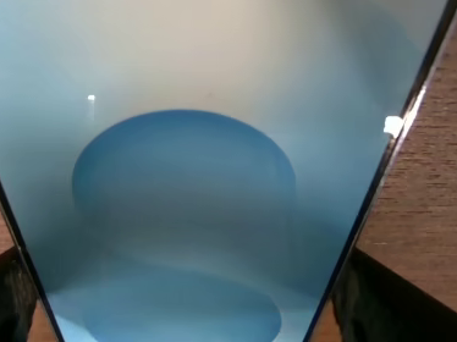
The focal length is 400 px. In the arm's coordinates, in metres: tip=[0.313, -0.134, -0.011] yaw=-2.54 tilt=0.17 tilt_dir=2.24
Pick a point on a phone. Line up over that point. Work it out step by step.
Phone: at (187, 61)
Going straight down, the gripper lands at: (188, 263)
Error right in the image ≈ 0.000 m
Error up in the image ≈ 0.057 m
Image right, in the arm's axes = (cos(yaw), sin(yaw)) = (cos(-2.54), sin(-2.54)) = (-0.824, -0.566)
Image up, in the arm's axes = (-sin(yaw), cos(yaw)) = (0.566, -0.824)
Move = error right * image right + error up * image up = 0.000 * (-0.824, -0.566) + 0.057 * (0.566, -0.824) = (0.032, -0.047) m
New position = tip + move = (0.313, -0.134) + (0.032, -0.047) = (0.345, -0.181) m
Length of the move = sqrt(0.032^2 + (-0.047)^2) = 0.057 m
Lined up to begin with (within 0.02 m)? 0.057 >= 0.02, so no
